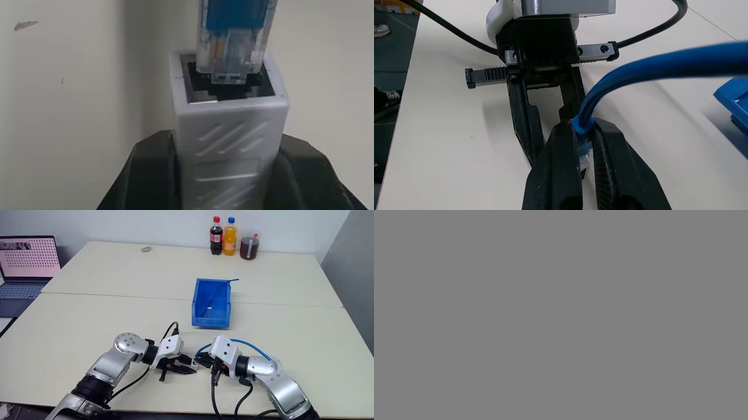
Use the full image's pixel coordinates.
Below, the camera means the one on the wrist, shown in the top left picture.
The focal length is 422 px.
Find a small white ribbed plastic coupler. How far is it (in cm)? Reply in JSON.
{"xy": [228, 148], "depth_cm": 8.0}
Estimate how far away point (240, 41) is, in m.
0.071
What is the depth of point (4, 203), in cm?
9.7
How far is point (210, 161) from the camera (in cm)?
8.2
